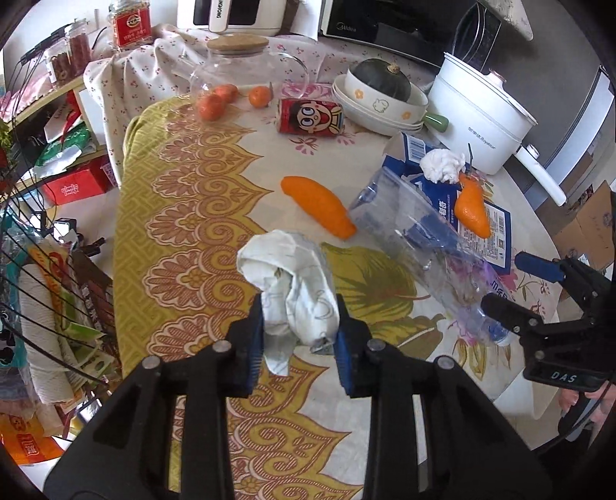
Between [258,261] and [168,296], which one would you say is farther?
[168,296]

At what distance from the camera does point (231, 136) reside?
289 mm

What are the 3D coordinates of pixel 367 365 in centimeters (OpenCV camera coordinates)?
(2.5, 4.4, 7.3)

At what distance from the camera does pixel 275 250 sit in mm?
104

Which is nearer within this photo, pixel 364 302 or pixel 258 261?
pixel 258 261

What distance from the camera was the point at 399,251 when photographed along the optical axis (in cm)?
18.3

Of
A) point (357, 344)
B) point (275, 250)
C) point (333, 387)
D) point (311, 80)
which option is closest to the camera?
point (357, 344)

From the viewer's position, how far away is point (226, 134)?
29.1 centimetres

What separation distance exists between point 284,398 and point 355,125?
38.3 cm

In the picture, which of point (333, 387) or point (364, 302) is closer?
point (333, 387)

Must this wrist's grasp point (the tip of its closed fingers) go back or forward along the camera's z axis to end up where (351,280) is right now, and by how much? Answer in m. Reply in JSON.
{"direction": "forward", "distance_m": 0.077}

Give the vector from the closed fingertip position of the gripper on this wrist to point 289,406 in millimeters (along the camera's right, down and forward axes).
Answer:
(-6, 87, 15)

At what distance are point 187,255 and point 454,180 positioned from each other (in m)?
0.288

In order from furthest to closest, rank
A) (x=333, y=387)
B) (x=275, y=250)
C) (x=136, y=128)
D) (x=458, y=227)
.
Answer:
(x=136, y=128) > (x=458, y=227) > (x=333, y=387) > (x=275, y=250)

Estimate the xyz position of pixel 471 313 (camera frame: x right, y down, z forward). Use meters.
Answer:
(0.155, 0.064, 0.163)

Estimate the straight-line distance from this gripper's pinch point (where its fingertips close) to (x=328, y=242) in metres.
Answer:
0.104

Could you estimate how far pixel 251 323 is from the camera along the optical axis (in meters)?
0.092

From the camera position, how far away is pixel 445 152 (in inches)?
8.54

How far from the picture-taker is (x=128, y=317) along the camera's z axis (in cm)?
15.6

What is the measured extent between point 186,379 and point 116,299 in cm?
15.5

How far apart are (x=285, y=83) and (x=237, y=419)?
0.508 m

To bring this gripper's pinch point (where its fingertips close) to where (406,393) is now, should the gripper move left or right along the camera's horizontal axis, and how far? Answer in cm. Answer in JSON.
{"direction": "right", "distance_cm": 3.2}

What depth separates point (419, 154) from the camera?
255mm

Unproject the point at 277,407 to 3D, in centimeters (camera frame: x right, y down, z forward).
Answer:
(-1.5, 12.3, 14.4)

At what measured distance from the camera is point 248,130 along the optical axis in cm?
30.1

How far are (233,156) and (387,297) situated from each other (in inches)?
9.19

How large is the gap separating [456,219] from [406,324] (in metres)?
0.134
